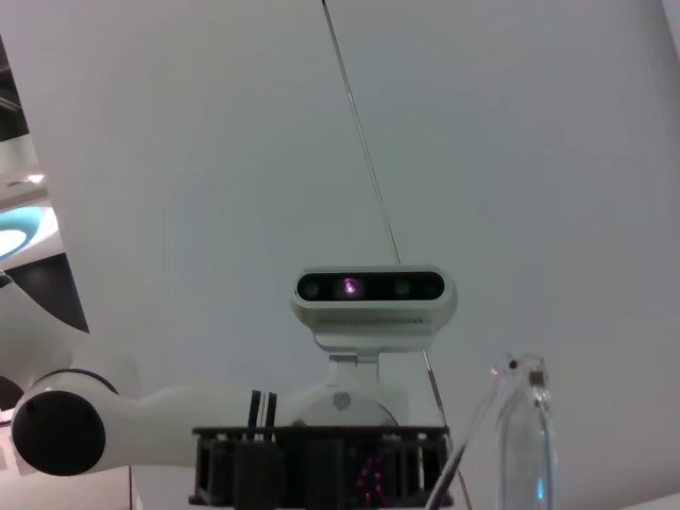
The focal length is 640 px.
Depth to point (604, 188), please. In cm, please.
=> 72.5
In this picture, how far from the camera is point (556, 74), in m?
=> 0.719
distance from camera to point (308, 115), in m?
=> 0.734
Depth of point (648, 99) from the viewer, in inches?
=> 28.2
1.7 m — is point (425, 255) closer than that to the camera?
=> yes
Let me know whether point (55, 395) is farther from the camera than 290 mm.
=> yes
